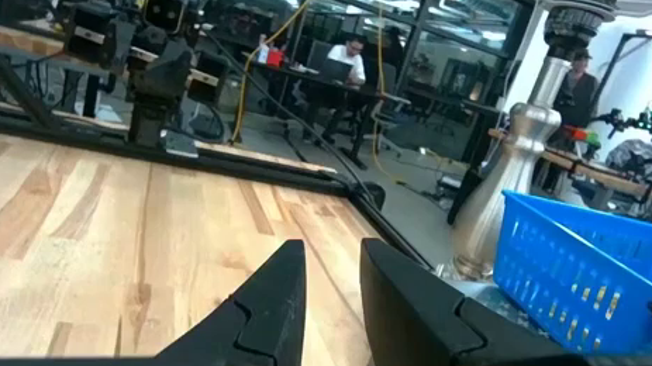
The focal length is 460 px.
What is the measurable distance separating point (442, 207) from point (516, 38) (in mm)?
2193

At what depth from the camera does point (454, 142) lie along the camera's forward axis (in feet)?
16.805

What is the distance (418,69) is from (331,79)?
43.02 inches

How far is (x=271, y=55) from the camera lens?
4.010 m

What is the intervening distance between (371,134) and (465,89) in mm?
1115

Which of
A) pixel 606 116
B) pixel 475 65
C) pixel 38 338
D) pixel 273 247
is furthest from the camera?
pixel 475 65

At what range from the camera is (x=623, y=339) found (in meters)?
0.209

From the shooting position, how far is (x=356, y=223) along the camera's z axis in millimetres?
739

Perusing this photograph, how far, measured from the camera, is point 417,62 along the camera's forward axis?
194.69 inches

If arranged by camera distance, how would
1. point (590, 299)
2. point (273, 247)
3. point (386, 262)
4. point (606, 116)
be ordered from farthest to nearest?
1. point (606, 116)
2. point (273, 247)
3. point (590, 299)
4. point (386, 262)

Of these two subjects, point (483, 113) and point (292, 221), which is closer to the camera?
point (292, 221)

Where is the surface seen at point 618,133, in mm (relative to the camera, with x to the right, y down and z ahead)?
(2134, -364, 3472)

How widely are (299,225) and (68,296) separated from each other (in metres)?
0.341

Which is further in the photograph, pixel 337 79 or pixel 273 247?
pixel 337 79

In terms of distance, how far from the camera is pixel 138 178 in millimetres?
636

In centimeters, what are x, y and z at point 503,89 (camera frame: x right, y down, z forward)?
(186.9, -99.0, 498.7)

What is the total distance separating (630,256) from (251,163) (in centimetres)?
60.9

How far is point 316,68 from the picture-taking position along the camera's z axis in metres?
4.412

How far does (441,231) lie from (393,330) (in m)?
3.535

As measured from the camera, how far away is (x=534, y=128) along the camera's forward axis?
0.386 metres

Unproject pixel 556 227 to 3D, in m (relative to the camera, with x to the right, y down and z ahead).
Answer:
(0.121, 0.023, 0.248)

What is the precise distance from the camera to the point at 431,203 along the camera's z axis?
13.584 ft

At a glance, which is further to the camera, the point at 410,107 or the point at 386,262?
the point at 410,107
